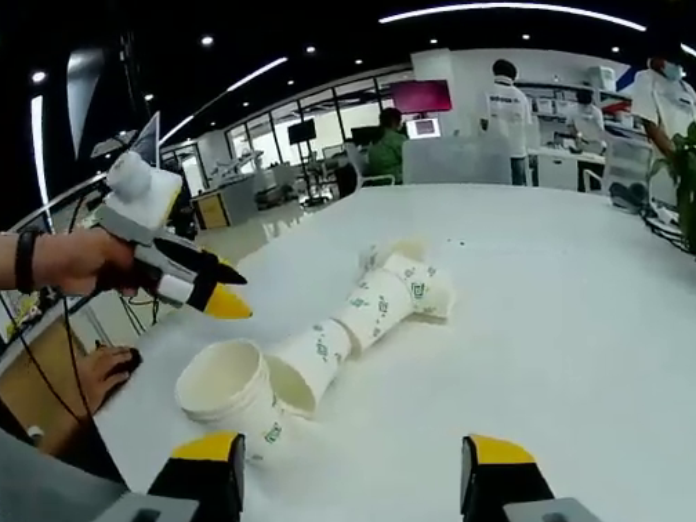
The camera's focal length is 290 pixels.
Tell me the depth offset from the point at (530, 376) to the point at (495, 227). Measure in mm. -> 359
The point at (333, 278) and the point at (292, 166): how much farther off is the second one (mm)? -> 4913
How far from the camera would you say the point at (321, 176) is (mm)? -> 5178
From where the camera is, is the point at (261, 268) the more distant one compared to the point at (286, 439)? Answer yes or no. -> yes
